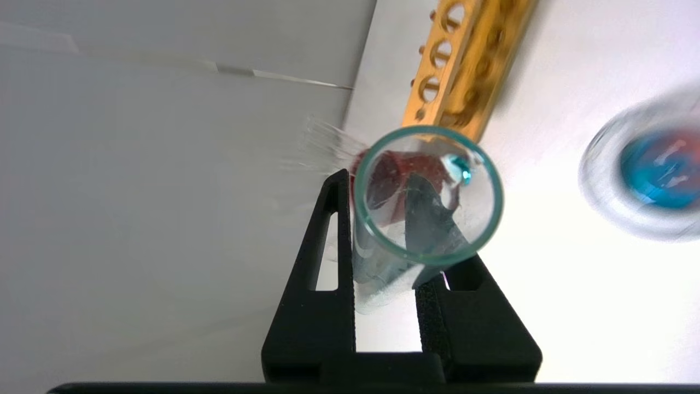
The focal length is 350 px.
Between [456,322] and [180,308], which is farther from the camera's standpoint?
[180,308]

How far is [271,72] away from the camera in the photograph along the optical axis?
43.8 cm

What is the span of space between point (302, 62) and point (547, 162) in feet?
1.02

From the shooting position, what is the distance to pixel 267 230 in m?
0.56

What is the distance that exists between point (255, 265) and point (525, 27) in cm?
48.6

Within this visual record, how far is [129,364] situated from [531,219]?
0.58 m

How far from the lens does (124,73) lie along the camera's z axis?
35.2cm

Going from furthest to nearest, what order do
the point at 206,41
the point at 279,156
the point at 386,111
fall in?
the point at 279,156 → the point at 386,111 → the point at 206,41

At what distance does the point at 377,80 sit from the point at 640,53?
282 millimetres

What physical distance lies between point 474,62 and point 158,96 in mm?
333

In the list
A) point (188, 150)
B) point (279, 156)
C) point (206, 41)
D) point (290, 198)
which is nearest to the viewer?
point (206, 41)

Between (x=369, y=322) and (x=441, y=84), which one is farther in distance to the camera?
(x=369, y=322)

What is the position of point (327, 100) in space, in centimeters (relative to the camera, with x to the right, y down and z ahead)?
(-2.7, -13.4, 50.7)

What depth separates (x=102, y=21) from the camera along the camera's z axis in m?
0.32

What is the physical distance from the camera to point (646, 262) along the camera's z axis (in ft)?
0.88

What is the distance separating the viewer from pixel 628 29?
0.874 feet

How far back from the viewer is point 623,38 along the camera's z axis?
0.27 m

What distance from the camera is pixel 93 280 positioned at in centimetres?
43.5

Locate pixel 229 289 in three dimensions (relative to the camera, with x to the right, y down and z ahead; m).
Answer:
(-0.189, 0.155, 0.571)

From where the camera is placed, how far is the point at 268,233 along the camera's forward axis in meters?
0.56

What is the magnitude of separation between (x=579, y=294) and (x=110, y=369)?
1.980ft

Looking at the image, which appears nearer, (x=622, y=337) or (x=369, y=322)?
(x=622, y=337)

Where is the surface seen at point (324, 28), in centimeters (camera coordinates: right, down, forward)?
(-2.8, -21.2, 45.0)
